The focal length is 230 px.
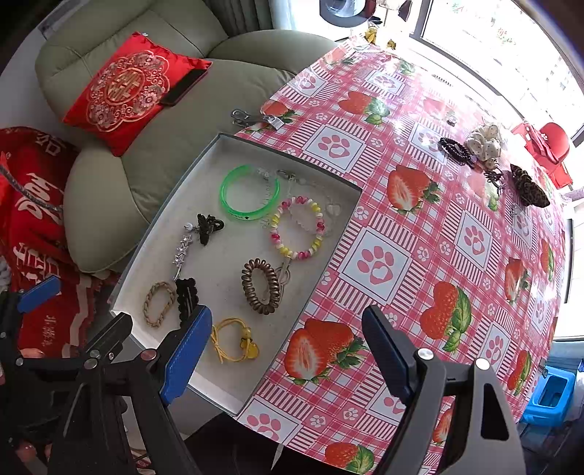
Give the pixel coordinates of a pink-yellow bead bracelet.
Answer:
[298,234]

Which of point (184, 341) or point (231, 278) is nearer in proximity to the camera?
point (184, 341)

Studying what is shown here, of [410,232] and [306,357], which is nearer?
[306,357]

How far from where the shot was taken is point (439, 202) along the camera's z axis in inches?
10.43

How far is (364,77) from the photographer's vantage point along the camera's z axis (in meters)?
0.343

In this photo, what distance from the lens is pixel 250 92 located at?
45.0 centimetres

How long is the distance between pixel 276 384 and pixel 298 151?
309 millimetres

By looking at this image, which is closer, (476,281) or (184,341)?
(184,341)

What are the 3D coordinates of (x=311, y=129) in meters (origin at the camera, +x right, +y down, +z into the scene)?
(0.040, -0.184, 0.310)

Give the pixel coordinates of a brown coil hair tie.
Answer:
[261,287]

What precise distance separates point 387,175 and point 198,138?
410 millimetres

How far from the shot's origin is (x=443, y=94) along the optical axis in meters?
0.327

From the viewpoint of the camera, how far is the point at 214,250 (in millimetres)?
265

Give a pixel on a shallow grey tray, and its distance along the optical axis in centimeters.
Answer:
[204,154], 27.4 centimeters

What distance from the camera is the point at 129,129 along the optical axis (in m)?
0.466

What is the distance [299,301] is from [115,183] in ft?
1.795

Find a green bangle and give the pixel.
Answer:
[250, 197]

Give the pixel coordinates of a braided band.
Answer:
(159, 303)

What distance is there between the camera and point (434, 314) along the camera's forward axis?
0.231 m

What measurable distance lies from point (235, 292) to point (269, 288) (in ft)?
0.141

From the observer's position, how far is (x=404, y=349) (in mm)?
74

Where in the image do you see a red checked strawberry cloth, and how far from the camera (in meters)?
(402, 256), 0.252 meters

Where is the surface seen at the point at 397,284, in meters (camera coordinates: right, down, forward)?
(0.134, 0.042, 0.245)
